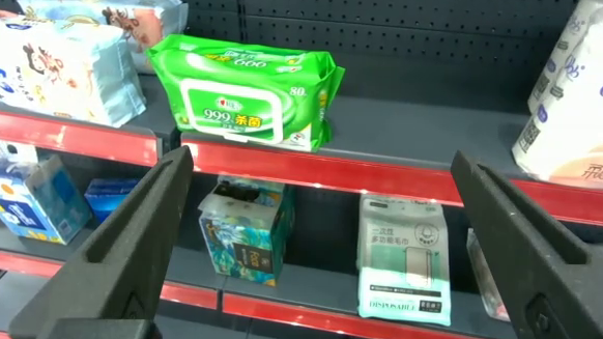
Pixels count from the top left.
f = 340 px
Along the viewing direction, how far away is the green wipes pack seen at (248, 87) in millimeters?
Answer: 349 millimeters
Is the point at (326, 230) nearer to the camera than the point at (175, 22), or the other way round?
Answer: The point at (175, 22)
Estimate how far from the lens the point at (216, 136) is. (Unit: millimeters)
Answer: 414 millimeters
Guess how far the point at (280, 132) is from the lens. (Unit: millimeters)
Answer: 379 millimeters
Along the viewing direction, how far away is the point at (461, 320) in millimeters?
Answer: 665 millimeters
